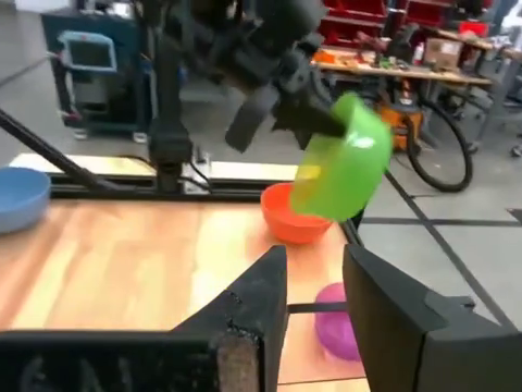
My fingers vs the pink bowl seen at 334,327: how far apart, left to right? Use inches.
Roughly 2.7 in to the right.
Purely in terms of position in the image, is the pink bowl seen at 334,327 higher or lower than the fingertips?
The pink bowl seen at 334,327 is lower in the image.
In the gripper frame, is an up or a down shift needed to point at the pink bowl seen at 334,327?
Go down.
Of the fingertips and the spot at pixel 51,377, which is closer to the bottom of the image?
The spot at pixel 51,377 is closer to the bottom edge than the fingertips.
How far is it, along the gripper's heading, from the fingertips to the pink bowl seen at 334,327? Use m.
Something like 0.312 m.
